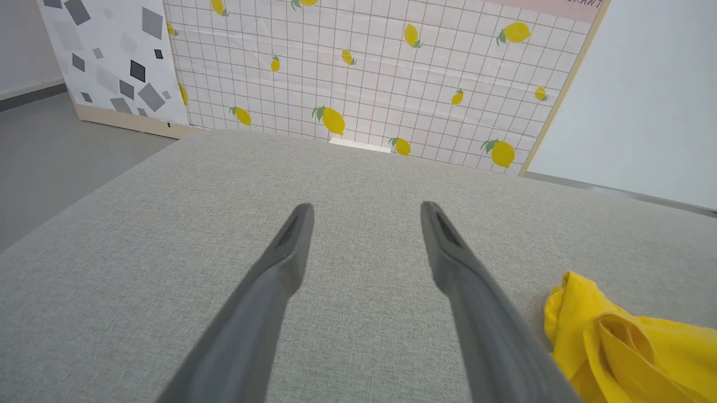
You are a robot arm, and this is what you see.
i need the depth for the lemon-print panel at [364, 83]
864 millimetres
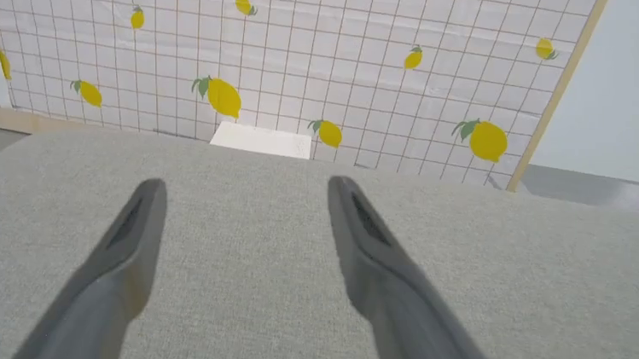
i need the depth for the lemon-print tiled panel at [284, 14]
834 millimetres
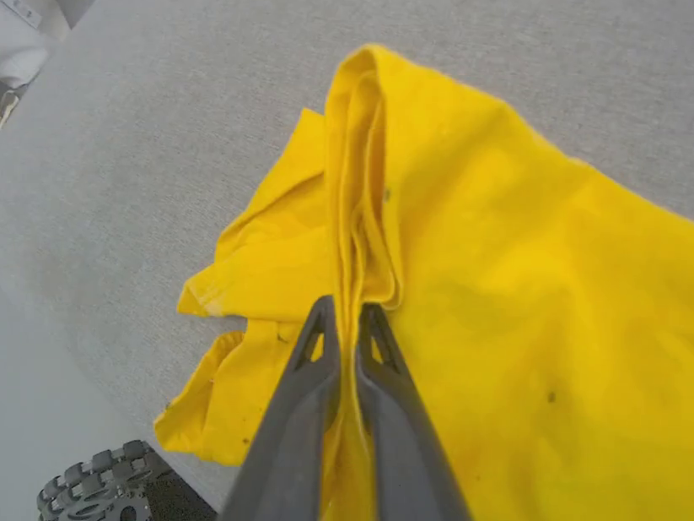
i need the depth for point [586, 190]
180 millimetres
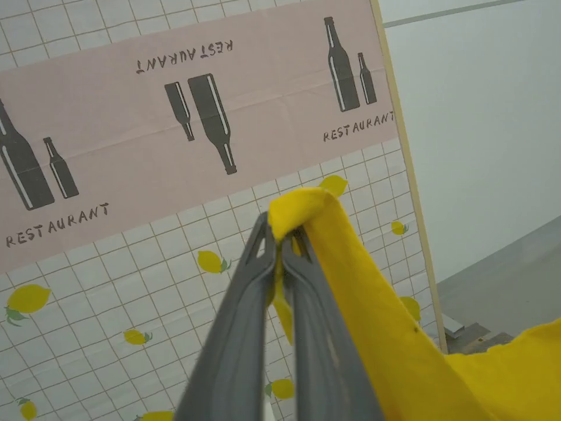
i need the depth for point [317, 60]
545 millimetres
